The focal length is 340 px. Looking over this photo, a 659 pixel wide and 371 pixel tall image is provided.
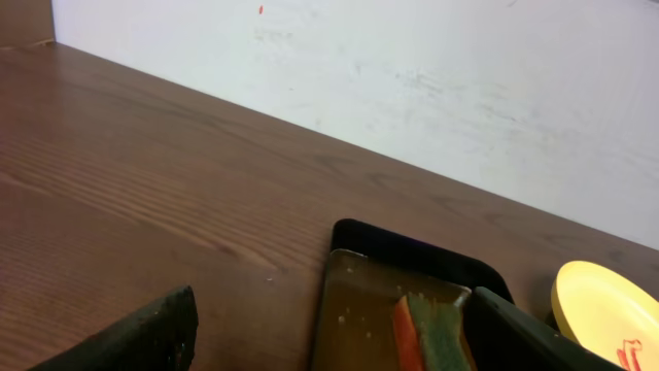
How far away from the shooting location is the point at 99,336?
2.49 inches

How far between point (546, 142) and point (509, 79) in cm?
13.5

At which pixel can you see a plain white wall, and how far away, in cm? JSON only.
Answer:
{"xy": [413, 71], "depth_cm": 52.5}

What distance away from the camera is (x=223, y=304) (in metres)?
0.269

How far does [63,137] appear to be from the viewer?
0.379 m

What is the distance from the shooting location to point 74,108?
0.432 m

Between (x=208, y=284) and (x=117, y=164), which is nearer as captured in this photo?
(x=208, y=284)

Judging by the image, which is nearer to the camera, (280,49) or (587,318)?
(587,318)

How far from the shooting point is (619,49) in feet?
1.580

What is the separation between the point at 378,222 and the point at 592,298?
0.260 metres

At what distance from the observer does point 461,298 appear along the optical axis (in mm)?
353

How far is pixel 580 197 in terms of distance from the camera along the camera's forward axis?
60.8 cm

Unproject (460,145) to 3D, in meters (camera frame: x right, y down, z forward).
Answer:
(0.224, -0.071, 0.583)

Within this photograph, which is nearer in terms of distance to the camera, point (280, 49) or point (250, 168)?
point (250, 168)

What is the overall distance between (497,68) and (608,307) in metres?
0.351

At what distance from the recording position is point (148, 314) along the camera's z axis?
0.073 meters

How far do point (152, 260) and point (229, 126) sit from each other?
28.7 cm

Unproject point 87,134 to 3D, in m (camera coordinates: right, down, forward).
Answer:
(-0.294, -0.062, 0.397)
